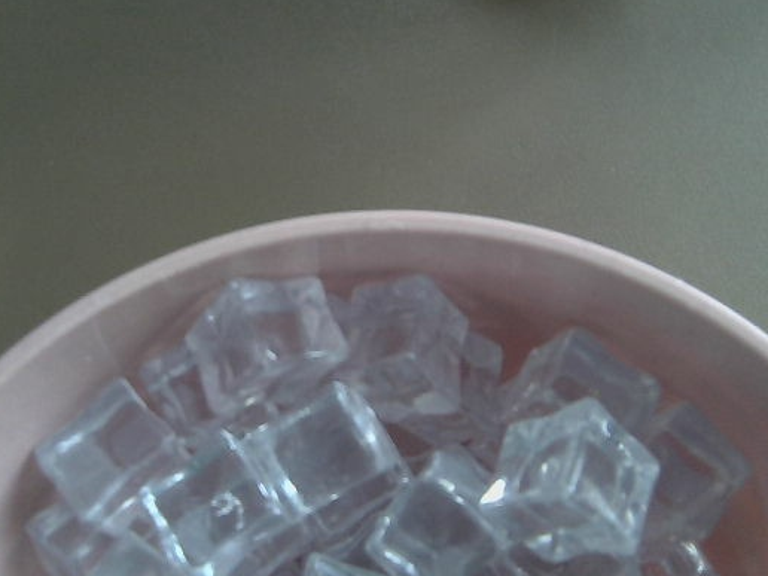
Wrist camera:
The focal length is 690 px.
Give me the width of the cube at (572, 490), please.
Approx. 3.2 centimetres.
